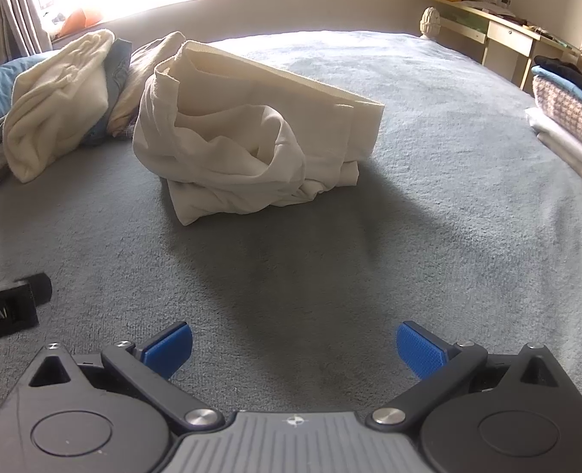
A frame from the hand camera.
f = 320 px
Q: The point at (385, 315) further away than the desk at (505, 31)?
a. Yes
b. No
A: b. No
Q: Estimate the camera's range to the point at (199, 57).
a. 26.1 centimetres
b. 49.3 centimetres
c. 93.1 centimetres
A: a. 26.1 centimetres
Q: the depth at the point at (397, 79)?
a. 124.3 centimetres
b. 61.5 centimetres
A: b. 61.5 centimetres
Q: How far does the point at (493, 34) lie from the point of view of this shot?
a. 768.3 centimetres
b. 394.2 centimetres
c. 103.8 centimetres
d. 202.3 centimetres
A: c. 103.8 centimetres
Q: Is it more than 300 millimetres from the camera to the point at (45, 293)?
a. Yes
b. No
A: b. No
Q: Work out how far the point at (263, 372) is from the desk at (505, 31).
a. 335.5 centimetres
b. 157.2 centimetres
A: b. 157.2 centimetres
